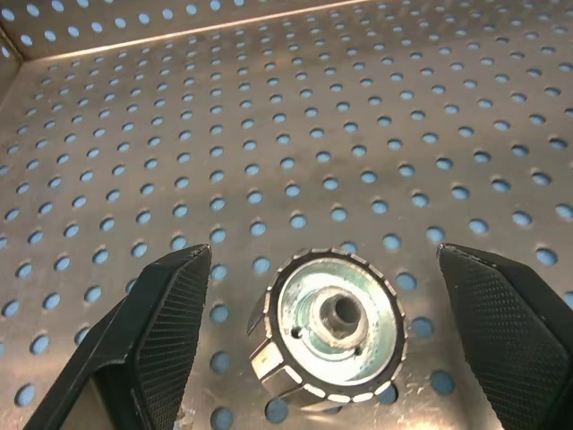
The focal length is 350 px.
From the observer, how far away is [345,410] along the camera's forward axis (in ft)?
0.333

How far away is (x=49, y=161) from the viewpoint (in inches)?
7.03

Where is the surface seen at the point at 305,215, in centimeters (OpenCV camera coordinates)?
(1.0, 0.0, 14.3)

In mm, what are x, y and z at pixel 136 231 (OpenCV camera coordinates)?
(-60, 7, 147)

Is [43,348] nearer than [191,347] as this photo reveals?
No

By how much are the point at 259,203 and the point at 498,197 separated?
0.315ft

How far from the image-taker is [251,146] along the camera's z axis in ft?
0.563

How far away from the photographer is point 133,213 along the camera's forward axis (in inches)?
6.02

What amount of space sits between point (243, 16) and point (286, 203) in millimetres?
160

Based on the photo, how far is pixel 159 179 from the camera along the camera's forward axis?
0.163 metres

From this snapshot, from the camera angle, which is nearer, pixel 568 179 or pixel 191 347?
pixel 191 347

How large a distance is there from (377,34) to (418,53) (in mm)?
31

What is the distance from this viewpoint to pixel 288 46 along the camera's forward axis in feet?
0.715

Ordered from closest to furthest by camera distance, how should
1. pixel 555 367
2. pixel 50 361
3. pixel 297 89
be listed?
pixel 555 367 < pixel 50 361 < pixel 297 89

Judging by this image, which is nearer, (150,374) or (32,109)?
(150,374)

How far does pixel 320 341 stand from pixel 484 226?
85 millimetres

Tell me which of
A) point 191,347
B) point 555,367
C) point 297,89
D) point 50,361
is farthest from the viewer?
point 297,89

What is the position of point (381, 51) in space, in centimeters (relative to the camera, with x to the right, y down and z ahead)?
(5.9, -9.5, 20.5)

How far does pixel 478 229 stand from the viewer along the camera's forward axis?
13.2 cm

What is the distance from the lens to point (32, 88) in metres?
0.220

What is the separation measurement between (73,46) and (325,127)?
0.187m

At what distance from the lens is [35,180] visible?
0.562ft

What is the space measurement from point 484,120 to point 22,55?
0.285 metres
